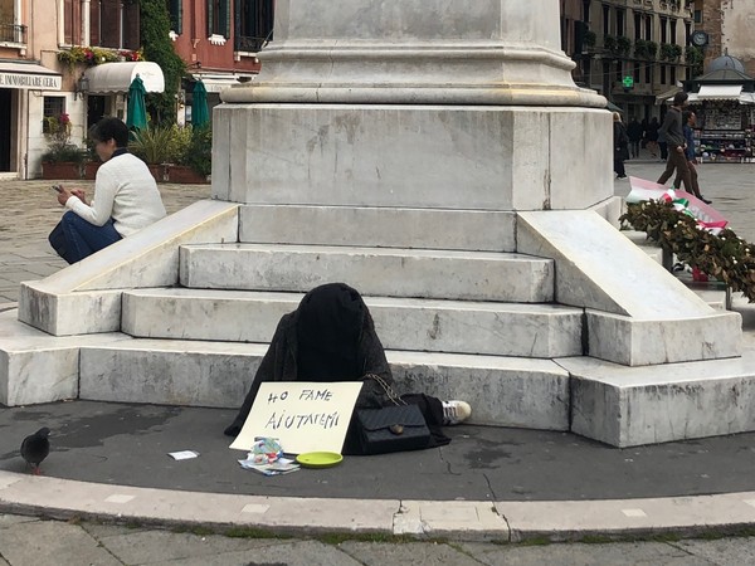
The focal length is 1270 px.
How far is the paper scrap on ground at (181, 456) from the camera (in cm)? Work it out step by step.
Edge pixels: (170, 457), (198, 453)
Real size ≈ 11.2 cm
Size in pixels = √((198 − 170)² + (457 − 453)²) = 28 px
Distance = focal length × real size / size in pixels = 1270 × 11.2 / 28 = 508.0 cm
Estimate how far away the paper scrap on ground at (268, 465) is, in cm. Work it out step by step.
Edge pixels: (239, 465), (299, 467)
Real size ≈ 22.9 cm
Size in pixels = √((299 − 239)² + (467 − 465)²) = 60 px
Distance = focal length × real size / size in pixels = 1270 × 22.9 / 60 = 484.7 cm
